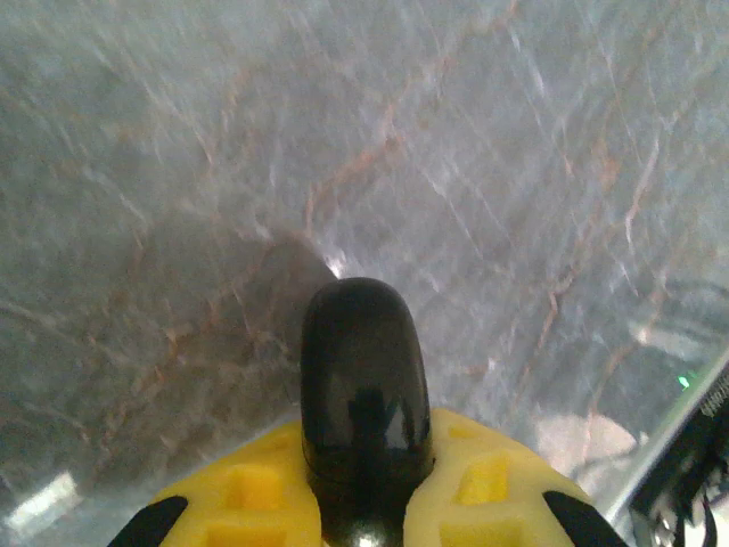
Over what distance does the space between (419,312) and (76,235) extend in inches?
3.17

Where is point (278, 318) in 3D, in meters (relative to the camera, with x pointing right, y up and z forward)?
(-0.017, -0.010, 0.097)

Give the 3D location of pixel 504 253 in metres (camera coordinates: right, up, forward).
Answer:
(0.043, 0.006, 0.134)

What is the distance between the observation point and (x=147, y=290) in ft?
0.266

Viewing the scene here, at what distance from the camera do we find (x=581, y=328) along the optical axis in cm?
17.1

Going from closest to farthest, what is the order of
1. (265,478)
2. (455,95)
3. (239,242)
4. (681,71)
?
(265,478)
(239,242)
(455,95)
(681,71)

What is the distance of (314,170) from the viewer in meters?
0.093

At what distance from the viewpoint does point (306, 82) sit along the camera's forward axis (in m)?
0.088

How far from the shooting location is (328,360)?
68 mm

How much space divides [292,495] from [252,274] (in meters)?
0.044

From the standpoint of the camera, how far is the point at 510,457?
0.069 m

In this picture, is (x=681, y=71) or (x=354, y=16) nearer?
(x=354, y=16)

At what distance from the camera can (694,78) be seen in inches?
6.70

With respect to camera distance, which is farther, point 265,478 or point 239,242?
point 239,242

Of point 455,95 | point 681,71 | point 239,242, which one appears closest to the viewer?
point 239,242

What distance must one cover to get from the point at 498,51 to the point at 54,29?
9.5 centimetres

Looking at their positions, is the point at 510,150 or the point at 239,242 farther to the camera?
the point at 510,150

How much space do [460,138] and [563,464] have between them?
0.154 meters

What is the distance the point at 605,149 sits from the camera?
0.150 meters

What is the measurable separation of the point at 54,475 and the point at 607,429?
0.218m

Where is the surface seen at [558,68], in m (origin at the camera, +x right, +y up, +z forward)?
(0.057, 0.059, 0.127)

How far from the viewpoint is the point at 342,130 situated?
0.310 ft
